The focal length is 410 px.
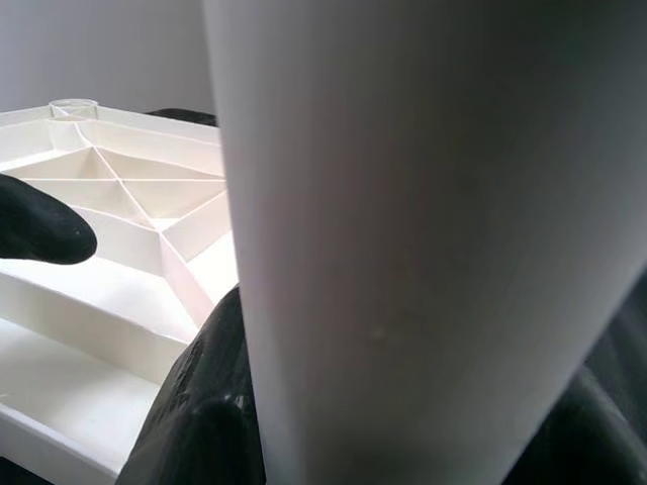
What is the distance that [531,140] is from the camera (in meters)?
0.044

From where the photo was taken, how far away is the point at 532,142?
0.044 meters

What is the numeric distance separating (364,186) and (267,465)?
0.046 meters

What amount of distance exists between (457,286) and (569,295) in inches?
0.62

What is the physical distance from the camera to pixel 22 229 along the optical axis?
0.139 meters

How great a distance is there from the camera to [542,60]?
41 mm

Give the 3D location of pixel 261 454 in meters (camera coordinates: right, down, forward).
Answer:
(-0.009, 0.033, 0.062)

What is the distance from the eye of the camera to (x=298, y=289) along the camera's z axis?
0.189ft

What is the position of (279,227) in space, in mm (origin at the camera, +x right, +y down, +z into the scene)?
(-6, -1, 56)

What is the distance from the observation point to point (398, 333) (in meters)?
0.056

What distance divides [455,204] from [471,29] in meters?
0.018

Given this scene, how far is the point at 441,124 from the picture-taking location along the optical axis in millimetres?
45

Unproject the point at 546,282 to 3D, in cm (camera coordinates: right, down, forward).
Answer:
(2.9, 0.6, 5.2)

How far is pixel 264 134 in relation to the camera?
0.053 meters

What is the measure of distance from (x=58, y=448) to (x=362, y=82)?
0.453 feet

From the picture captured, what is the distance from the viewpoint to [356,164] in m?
0.048
